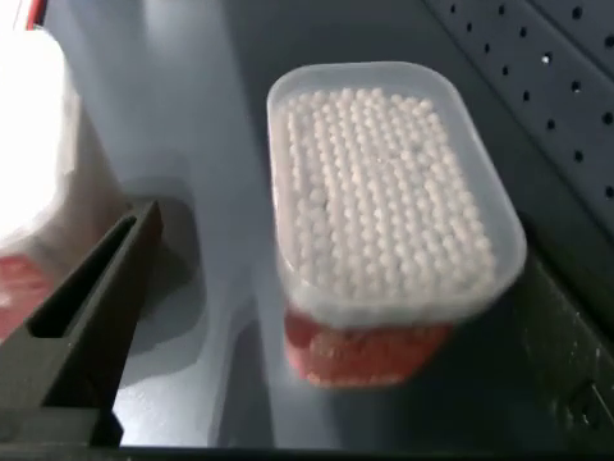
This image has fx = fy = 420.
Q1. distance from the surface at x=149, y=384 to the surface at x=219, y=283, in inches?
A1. Straight line: 2.0 in.

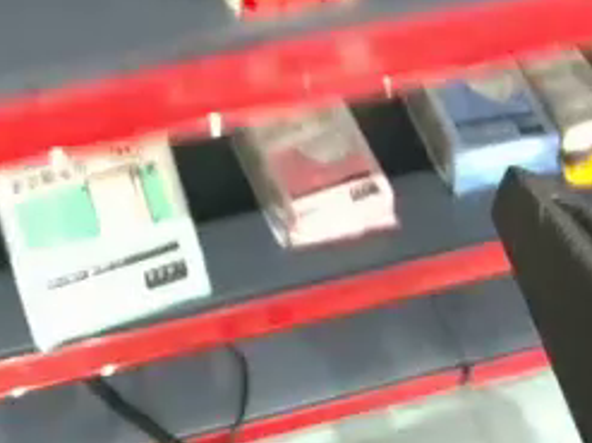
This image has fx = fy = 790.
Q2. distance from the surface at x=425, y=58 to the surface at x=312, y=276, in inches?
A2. Straight line: 14.9 in.

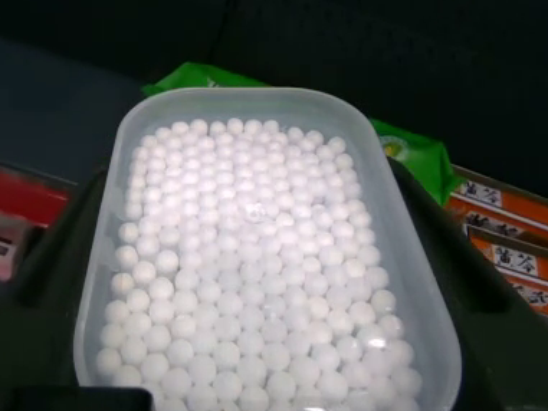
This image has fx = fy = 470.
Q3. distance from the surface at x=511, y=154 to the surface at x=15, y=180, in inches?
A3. Straight line: 19.9 in.

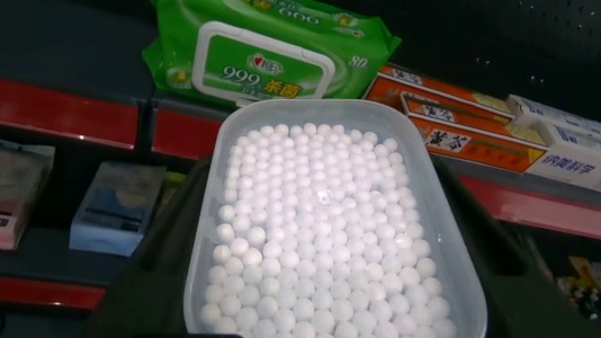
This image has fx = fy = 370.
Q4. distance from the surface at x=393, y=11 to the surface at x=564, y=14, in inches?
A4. Straight line: 10.7 in.

